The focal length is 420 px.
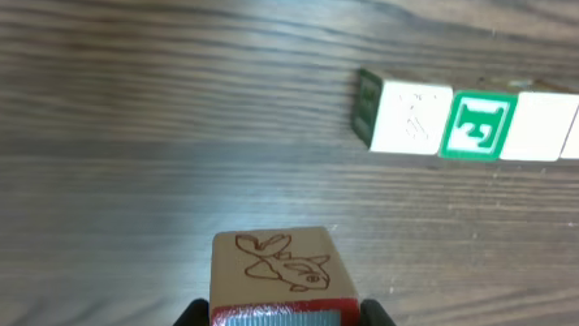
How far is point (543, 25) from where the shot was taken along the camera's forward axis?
0.200 m

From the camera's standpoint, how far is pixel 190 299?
0.229 metres

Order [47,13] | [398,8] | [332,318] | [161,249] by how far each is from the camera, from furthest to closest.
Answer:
[161,249] → [398,8] → [47,13] → [332,318]

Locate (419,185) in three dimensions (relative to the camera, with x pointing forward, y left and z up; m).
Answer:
(0.224, -0.068, -0.012)

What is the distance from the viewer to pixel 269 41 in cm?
18.3

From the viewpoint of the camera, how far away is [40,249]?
20.4 centimetres

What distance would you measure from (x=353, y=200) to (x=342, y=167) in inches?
0.79

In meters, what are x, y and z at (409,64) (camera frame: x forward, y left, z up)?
(0.197, -0.055, 0.045)

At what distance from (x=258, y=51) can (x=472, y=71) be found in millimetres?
103

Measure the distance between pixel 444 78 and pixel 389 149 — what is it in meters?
0.052

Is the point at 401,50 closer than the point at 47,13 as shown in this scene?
No

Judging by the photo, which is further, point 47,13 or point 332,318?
point 47,13

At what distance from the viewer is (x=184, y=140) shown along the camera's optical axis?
19.4 cm

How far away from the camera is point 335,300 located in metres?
0.083

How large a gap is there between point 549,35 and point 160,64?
180 mm

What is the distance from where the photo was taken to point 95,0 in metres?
0.166

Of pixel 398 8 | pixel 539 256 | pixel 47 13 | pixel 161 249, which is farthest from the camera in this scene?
pixel 539 256

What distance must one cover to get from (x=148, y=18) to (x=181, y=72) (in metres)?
0.025

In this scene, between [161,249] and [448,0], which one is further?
[161,249]

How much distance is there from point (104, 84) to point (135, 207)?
6.1 cm

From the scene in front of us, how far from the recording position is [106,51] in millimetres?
174

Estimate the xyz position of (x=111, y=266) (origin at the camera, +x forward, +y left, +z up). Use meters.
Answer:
(0.214, 0.092, -0.053)

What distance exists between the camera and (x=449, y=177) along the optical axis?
22.5 centimetres
